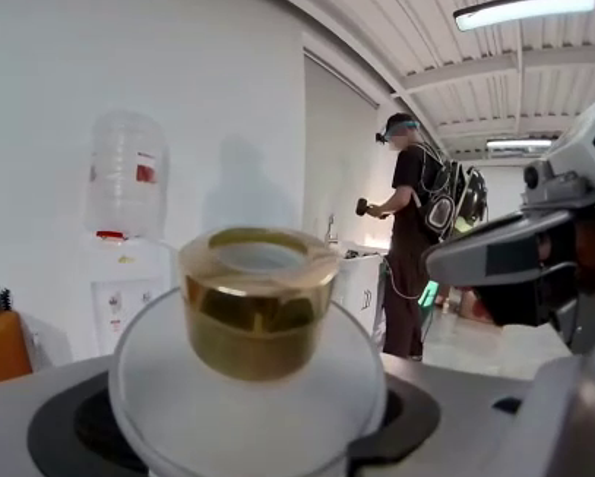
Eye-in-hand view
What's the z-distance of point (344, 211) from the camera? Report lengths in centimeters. ~224 centimeters.
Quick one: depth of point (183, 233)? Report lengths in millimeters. ~1012 millimeters.
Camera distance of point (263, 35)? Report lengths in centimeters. ~127 centimeters.
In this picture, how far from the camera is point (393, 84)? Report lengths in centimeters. ~242 centimeters.
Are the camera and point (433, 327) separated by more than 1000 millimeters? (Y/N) Y.
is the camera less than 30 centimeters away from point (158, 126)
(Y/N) N.
